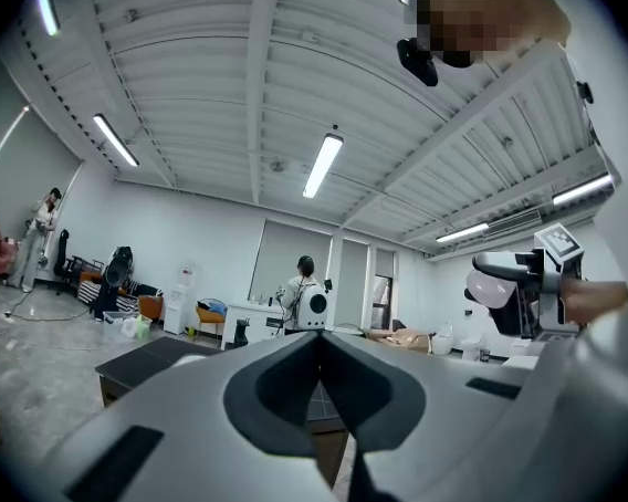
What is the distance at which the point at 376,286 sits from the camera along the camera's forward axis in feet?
12.939

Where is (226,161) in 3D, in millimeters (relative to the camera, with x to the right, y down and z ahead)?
(-1421, -1442, 2338)

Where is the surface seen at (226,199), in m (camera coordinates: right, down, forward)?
(-1.896, -1.112, 3.287)

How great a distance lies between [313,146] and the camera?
193.6cm

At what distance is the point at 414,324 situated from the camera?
12.681ft

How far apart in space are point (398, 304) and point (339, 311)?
1616mm

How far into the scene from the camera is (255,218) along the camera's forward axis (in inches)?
134.10

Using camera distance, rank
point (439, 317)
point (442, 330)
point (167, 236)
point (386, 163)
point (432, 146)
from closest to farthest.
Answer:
point (432, 146) < point (386, 163) < point (167, 236) < point (442, 330) < point (439, 317)

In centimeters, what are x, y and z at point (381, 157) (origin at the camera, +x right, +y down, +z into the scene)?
(88.3, -122.0, 192.2)

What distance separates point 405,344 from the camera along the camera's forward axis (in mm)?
2393

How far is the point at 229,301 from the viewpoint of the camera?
9.470ft

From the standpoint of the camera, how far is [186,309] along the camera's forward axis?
2.486m

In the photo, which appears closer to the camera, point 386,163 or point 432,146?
point 432,146

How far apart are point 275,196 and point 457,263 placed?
16.108 feet

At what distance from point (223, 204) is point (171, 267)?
1662 millimetres

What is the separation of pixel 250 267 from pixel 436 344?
4.550 m

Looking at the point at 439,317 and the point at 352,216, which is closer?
the point at 352,216

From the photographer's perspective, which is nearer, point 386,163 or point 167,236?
point 386,163

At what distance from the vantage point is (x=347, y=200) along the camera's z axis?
3.027m

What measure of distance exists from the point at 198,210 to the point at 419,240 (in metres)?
5.332

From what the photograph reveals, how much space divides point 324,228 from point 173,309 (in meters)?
3.406

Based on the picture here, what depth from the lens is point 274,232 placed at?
11.495 ft

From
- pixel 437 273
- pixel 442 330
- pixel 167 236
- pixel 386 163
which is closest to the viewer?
pixel 386 163
